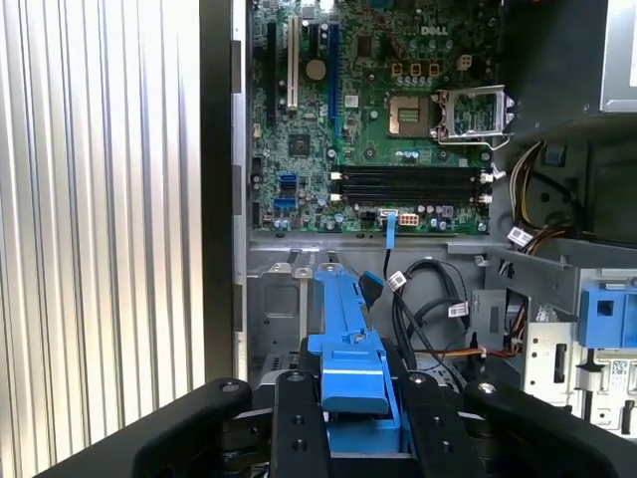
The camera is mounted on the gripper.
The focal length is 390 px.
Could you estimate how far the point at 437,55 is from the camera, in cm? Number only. 39
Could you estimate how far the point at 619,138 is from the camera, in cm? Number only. 36
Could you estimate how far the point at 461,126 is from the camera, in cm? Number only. 39
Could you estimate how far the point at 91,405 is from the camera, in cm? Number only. 44
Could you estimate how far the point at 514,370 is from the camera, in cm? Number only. 35
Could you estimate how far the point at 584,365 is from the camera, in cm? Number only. 27
